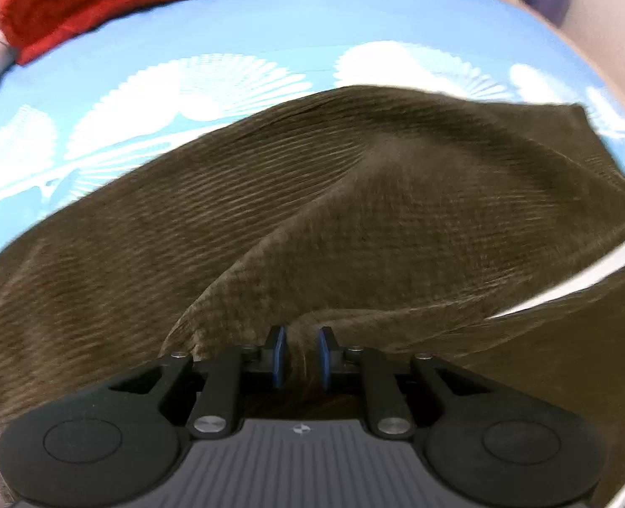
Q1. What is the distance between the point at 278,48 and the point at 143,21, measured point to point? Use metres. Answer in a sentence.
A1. The direct distance between the point at 278,48 and the point at 143,21 works out to 0.317 meters.

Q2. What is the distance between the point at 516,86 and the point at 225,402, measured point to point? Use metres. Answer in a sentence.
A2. The direct distance between the point at 516,86 and the point at 225,402 works out to 0.537 meters.

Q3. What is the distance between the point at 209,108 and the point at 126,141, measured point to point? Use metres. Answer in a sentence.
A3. The direct distance between the point at 209,108 and the point at 126,141 works out to 0.089 meters.

